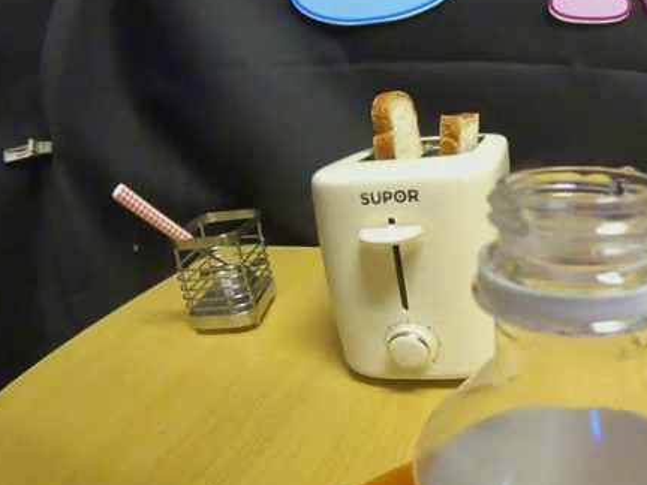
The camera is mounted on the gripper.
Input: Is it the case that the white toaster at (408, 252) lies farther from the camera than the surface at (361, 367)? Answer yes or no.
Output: No
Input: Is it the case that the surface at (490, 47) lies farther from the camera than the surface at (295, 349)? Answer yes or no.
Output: Yes
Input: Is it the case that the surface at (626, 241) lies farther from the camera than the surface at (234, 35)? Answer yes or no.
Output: No
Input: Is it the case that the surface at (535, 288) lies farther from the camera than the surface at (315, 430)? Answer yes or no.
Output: No
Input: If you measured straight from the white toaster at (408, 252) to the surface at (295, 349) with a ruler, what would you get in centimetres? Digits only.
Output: 16.7
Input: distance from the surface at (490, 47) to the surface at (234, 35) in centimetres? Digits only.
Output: 37.9
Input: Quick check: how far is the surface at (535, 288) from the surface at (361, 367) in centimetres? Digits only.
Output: 28.0
